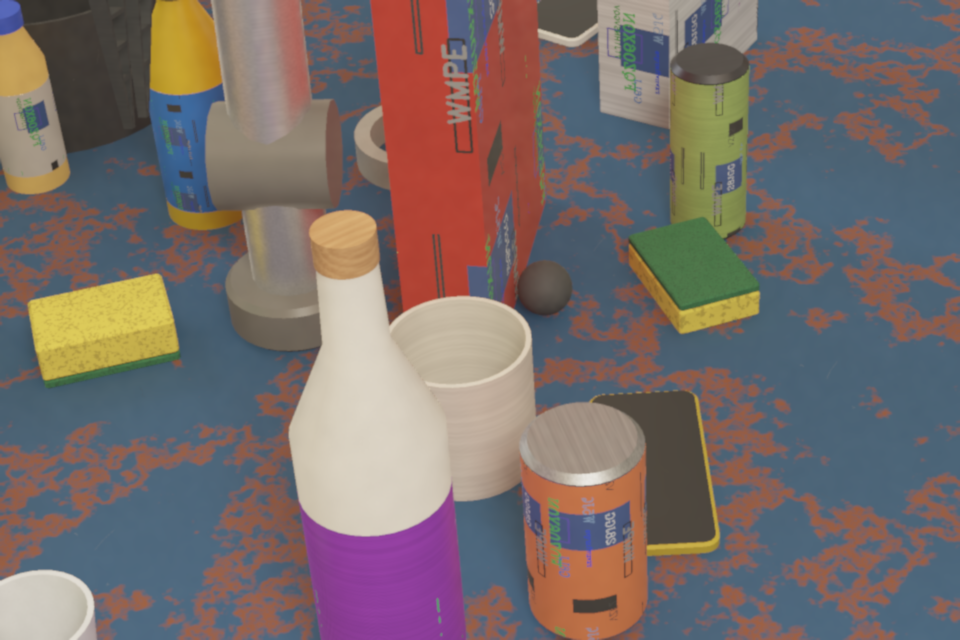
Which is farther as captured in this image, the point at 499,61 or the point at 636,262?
the point at 636,262

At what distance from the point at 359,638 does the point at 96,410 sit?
0.355 m

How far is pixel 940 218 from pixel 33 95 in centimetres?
66.2

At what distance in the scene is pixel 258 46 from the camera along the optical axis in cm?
117.7

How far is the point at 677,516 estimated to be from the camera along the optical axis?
1.127 metres

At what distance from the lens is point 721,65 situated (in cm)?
129.1

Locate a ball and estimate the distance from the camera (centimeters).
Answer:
[544, 287], 128.0 centimeters

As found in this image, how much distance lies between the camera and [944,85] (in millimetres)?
1512

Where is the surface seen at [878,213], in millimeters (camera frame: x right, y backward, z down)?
(283, -1377, -76)

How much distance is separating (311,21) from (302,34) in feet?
1.545

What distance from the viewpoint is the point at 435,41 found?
1115 mm

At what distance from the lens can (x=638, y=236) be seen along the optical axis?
132.7 cm

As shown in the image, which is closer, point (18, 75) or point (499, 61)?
point (499, 61)

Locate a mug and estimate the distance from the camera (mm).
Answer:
(481, 407), 1121 mm

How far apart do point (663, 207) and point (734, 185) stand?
3.11 inches

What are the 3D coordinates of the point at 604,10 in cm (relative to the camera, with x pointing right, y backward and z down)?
(9.4, -145.4, -23.2)

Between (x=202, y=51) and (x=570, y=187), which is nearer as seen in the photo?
(x=202, y=51)

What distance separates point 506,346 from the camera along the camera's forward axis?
46.64 inches

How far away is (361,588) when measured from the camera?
0.945 meters
